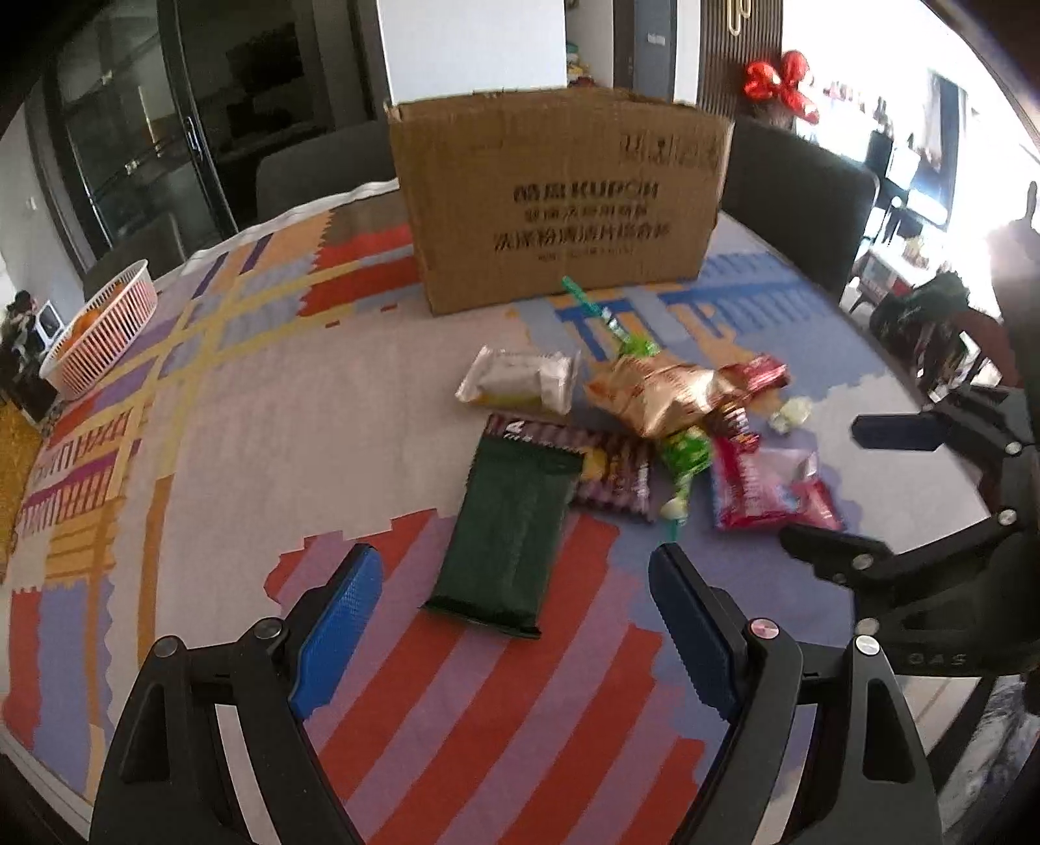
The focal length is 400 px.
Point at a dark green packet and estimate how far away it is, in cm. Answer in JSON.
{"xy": [511, 534], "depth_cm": 16.9}
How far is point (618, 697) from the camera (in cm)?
13.6
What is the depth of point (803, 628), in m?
0.139
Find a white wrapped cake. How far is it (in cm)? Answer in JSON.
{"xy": [520, 383], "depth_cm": 20.8}
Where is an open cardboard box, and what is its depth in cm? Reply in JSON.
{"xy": [559, 194], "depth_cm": 21.8}
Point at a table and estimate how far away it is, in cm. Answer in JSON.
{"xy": [758, 309], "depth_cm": 27.9}
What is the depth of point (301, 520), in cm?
19.2
